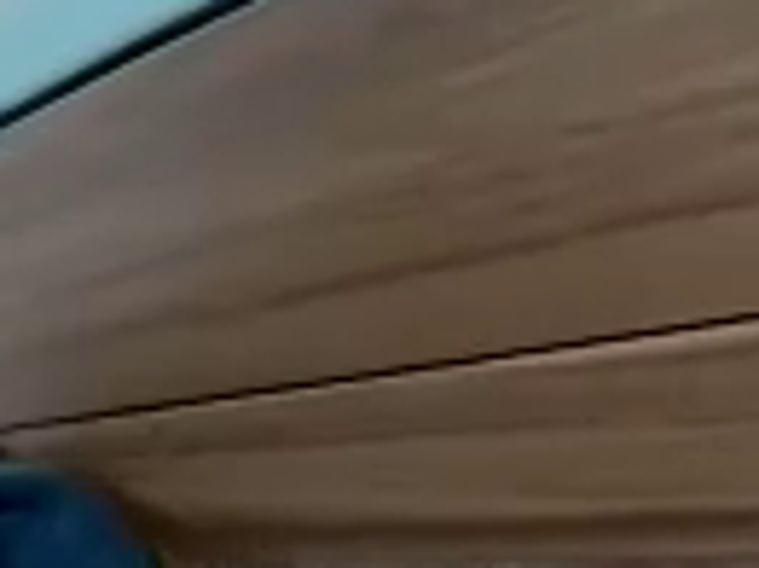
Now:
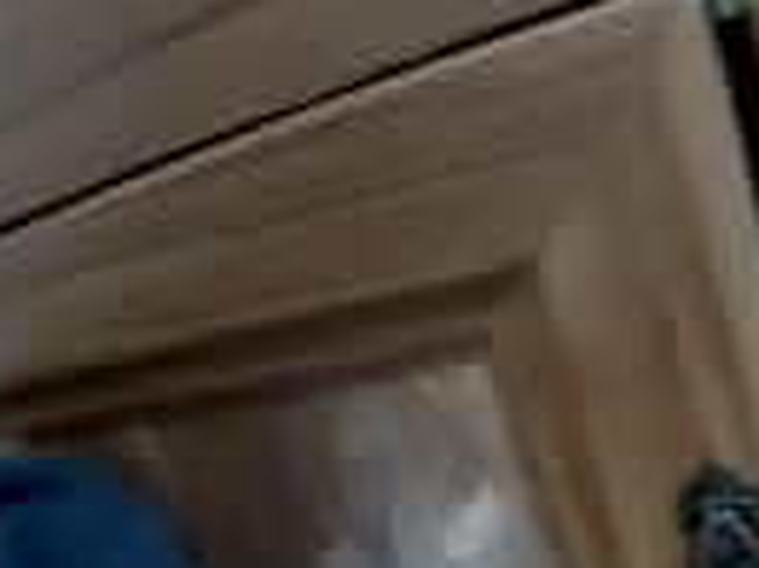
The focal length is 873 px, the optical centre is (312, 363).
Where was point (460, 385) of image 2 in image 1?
out of view
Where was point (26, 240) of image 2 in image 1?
[407, 392]
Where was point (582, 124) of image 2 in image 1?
out of view
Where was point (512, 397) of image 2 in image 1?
out of view
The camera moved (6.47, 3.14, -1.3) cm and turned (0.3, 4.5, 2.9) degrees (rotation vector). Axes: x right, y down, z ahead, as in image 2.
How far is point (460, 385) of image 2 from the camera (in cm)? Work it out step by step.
In image 1: out of view, so can't triangulate
Depth by eye ≈ 16.1 cm
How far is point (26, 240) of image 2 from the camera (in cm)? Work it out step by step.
In image 1: (407, 392)
Lens distortion: too large to triangulate
Depth by eye ≈ 17.6 cm
